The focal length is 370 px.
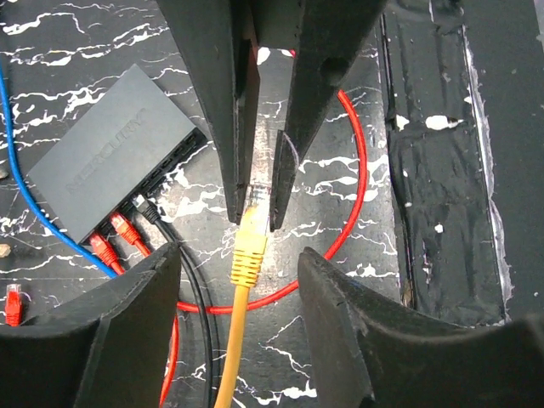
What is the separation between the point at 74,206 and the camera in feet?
1.10

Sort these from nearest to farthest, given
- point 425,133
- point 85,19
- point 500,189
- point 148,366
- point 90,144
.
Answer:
point 148,366 < point 500,189 < point 425,133 < point 90,144 < point 85,19

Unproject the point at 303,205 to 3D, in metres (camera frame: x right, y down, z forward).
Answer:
(0.027, 0.001, 0.328)

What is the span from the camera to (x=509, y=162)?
1.005ft

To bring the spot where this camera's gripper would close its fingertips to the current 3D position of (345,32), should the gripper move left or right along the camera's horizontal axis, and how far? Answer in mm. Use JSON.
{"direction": "right", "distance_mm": 33}

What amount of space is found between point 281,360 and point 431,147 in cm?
22.0

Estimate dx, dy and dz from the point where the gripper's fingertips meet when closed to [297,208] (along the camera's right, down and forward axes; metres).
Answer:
(0.036, -0.015, 0.180)

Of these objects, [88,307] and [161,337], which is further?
[161,337]

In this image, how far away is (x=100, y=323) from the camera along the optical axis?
69 millimetres

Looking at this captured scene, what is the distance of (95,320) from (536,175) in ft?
1.11

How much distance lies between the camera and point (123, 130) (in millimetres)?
342

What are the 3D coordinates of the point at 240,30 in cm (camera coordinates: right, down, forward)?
(-0.9, -5.1, 10.8)

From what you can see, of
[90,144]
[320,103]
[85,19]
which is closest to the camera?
[320,103]

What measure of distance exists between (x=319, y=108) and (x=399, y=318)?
6.8 cm

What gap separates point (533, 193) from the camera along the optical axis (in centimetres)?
30.0

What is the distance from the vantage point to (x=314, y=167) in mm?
332

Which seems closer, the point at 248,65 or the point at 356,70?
the point at 248,65

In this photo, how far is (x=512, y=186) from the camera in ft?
0.99

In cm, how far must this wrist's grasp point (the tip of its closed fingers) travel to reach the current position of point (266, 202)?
2.4

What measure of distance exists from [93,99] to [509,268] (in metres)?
0.42

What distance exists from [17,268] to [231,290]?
0.24m

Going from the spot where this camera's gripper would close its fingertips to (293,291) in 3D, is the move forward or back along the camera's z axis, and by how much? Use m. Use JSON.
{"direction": "forward", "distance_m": 0.168}

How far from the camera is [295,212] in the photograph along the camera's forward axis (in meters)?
0.33

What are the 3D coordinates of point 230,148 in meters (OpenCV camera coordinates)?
(-0.015, -0.020, 0.131)

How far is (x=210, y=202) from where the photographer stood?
1.122 feet

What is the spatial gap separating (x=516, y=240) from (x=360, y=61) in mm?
197

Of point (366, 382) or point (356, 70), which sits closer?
point (366, 382)
